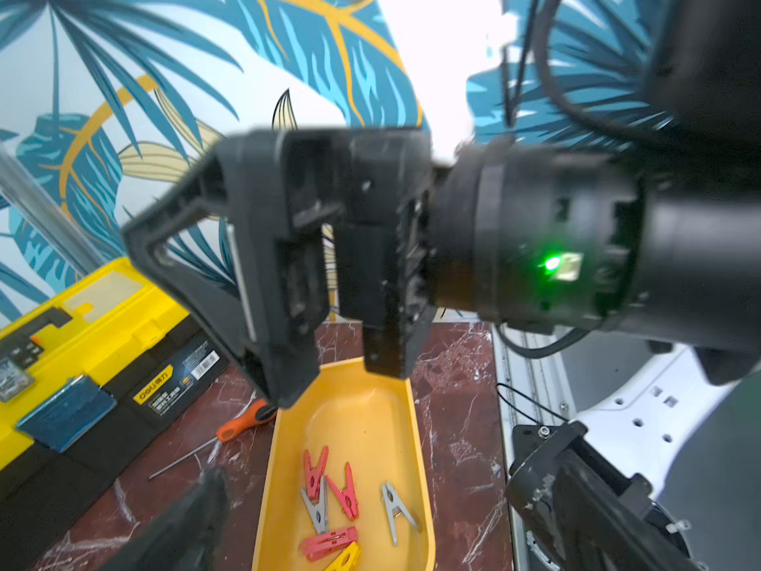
> Where is the loose clothespins located at x=344, y=494 left-right relative to the gripper fingers, and how far, in centimetres? Leave out the unit. Use signs: + is left.
+5.3
> Relative to the hand, does the yellow tray located at x=380, y=415 fall on the left or right?
left
> Vertical offset of the loose clothespins located at x=344, y=494 w.r.t. gripper axis, end-effector frame. I need it in centimetres. Leave out the unit. Positive means up.
-26.9
> What distance along the pointing axis separates the jaws from the loose clothespins located at x=344, y=494, in centimetres? Leave out the unit.
17.0
> Teleop check — nudging the hand 30 cm forward, would it still be short of the yellow tray located at x=380, y=415?
No
